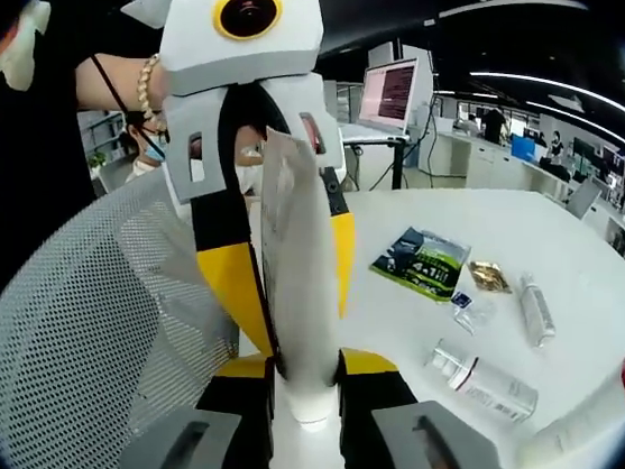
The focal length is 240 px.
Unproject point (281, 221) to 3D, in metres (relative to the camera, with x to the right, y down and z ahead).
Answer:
(-0.009, -0.004, 0.067)

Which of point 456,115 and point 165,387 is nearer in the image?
point 165,387

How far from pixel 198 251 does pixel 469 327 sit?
26.9cm

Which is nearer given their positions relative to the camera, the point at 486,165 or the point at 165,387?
the point at 165,387

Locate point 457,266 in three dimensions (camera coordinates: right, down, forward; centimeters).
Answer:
(21.1, 4.3, 29.7)

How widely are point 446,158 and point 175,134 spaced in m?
3.83

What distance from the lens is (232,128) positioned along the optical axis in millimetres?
107

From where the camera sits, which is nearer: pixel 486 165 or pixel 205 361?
pixel 205 361

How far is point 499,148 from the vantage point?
2111 mm

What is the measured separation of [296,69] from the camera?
0.10m

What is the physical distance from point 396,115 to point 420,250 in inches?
18.16

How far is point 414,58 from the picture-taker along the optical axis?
0.48m

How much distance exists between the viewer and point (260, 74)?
0.10 metres

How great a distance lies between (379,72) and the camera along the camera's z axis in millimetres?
657

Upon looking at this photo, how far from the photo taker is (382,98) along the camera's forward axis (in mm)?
663

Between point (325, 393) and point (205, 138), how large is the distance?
129mm

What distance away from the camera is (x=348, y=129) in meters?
0.70

